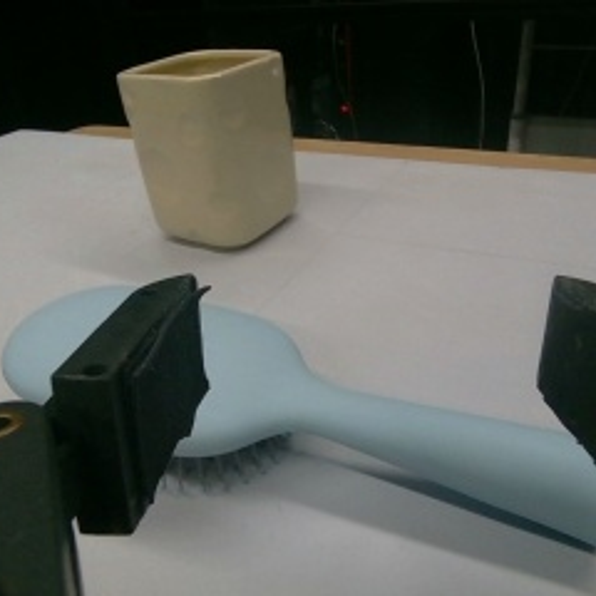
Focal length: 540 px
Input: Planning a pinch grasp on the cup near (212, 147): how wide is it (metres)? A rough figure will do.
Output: 0.09 metres, roughly.
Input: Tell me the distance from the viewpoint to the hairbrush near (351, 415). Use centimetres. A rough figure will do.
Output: 18 centimetres or so.
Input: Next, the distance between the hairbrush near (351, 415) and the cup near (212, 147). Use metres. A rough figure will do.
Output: Around 0.19 metres.
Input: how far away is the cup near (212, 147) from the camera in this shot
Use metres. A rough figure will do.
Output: It's about 0.30 metres away.
